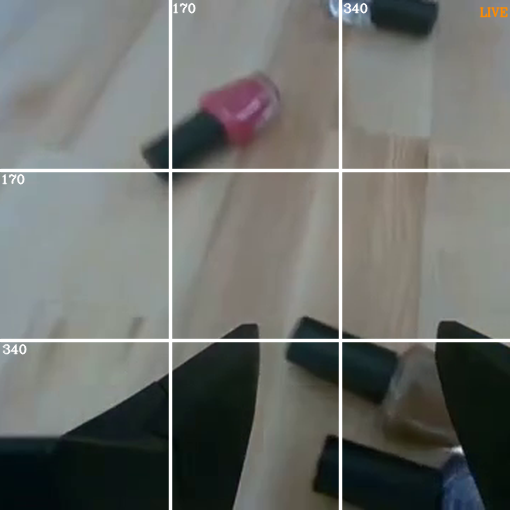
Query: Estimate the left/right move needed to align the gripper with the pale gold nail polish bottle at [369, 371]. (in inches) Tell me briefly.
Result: Estimate: 0.3 inches right.
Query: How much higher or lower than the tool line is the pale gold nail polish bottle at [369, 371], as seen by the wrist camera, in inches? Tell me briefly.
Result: Around 0.9 inches down, I think.
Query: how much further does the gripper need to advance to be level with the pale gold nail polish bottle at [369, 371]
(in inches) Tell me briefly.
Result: I'd say 0.8 inches.
